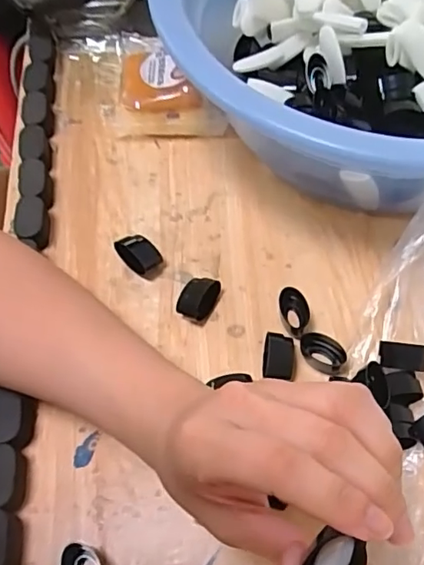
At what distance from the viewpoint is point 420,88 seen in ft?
1.437

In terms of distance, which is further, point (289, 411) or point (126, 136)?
point (126, 136)

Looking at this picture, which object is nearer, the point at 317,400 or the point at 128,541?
the point at 317,400

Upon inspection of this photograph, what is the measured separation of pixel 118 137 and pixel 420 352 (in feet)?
1.024

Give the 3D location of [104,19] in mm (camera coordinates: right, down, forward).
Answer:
(-87, -229, 543)

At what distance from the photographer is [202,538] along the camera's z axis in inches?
11.52

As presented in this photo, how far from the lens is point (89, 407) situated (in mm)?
274

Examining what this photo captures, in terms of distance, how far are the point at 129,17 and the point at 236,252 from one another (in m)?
0.262

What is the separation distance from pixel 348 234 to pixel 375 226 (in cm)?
2.3

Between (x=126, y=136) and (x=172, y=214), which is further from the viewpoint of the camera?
(x=126, y=136)

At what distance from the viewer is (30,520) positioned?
0.314 meters

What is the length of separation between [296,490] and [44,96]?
43.3cm

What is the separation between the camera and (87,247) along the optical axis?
427mm

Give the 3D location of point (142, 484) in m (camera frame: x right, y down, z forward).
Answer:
(-0.040, 0.124, 0.313)

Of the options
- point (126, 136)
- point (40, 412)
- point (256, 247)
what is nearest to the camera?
point (40, 412)

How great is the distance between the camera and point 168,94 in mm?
455

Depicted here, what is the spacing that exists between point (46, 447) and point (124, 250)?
14.7cm

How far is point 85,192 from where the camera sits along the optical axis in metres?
0.451

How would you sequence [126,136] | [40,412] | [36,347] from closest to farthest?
[36,347] < [40,412] < [126,136]

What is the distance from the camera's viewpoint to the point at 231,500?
0.200 meters

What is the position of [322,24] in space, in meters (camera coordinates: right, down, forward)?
(0.097, -0.207, 0.458)

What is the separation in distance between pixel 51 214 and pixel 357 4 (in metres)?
0.317

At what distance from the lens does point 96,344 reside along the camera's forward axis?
28.8 centimetres
